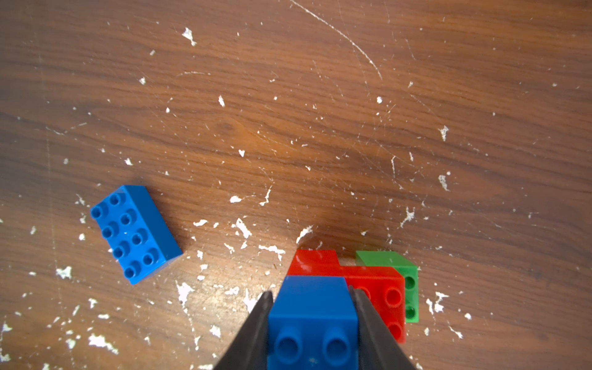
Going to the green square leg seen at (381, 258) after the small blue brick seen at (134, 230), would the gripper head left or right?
Right.
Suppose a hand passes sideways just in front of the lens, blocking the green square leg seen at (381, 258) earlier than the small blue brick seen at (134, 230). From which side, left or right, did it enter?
Right.
